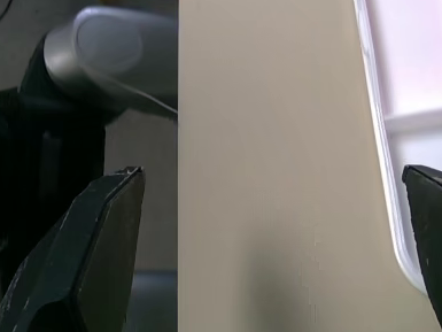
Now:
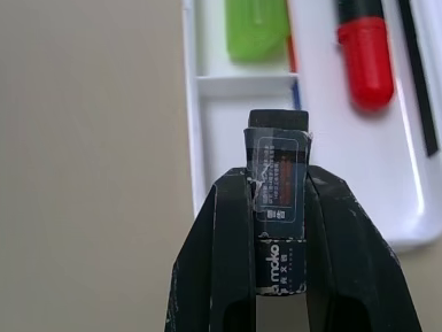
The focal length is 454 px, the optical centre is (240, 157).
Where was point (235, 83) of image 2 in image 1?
[423, 116]
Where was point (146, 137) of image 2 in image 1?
[341, 177]
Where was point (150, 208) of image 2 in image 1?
[352, 244]
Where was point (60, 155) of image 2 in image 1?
[268, 200]
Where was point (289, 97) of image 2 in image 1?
out of view
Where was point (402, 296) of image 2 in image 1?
on the gripper
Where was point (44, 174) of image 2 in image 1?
[256, 217]
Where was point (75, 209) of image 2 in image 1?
[285, 247]
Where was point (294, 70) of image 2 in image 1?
out of view
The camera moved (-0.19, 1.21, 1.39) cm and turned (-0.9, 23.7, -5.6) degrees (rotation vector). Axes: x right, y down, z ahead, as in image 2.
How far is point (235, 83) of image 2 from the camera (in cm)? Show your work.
Same point in image 1: (423, 116)
Lens distortion: small
With the camera's turn undone = (423, 116) rotated by (0.9, -23.7, 5.6) degrees = (230, 120)
Parallax in y = 120 - 83 = 37 px
Pixels from centre = 120 - 157 = -37 px
Depth = (focal length · move down - pixels from centre · move ahead) / parallax = (454 · 1.21 - (-37) · 1.39) / 37 = (549.34 - (-51.43)) / 37 = 600.77 / 37 = 16.2 cm
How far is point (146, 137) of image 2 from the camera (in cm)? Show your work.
Same point in image 1: (341, 177)
Lens distortion: small
With the camera's turn undone = (341, 177) rotated by (0.9, -23.7, 5.6) degrees = (149, 170)
Parallax in y = 170 - 137 = 33 px
Pixels from centre = 170 - 157 = 13 px
Depth = (focal length · move down - pixels from centre · move ahead) / parallax = (454 · 1.21 - 13 · 1.39) / 33 = (549.34 - 18.07) / 33 = 531.27 / 33 = 16.1 cm
